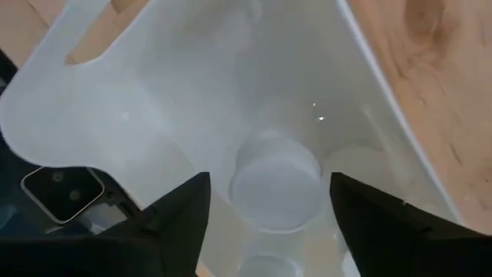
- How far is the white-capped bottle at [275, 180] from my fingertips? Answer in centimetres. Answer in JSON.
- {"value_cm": 1.6}
